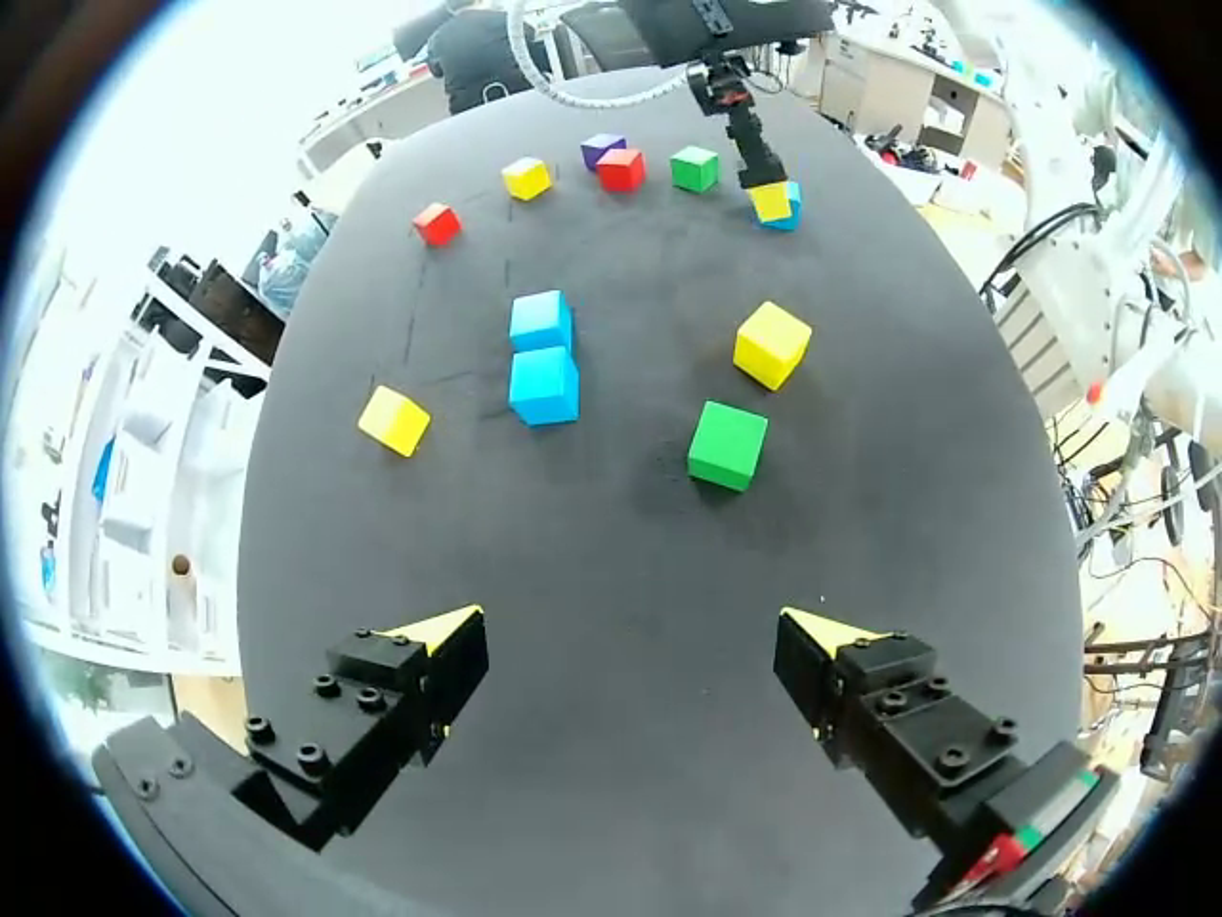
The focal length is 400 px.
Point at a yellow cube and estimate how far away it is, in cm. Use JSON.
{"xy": [770, 344], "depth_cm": 18.7}
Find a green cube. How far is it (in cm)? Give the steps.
Pixel: (722, 457)
Opposite edges: (693, 436), (759, 456)
Size in the image = sqrt((759 - 693)^2 + (456 - 436)^2) = 69 px
Actual size: about 3.1 cm
Depth = focal length * actual size / size in the image = 400 * 3.1 / 69 = 18.0 cm
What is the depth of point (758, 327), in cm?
19.1
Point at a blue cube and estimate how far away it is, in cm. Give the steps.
Pixel: (545, 383)
Opposite edges: (543, 350), (543, 425)
Size in the image = 425 - 350 = 75 px
Actual size: about 4.0 cm
Depth = focal length * actual size / size in the image = 400 * 4.0 / 75 = 21.3 cm
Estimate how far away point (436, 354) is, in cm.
25.5
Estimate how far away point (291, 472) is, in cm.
24.5
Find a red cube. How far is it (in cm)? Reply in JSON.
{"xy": [621, 167], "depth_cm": 26.4}
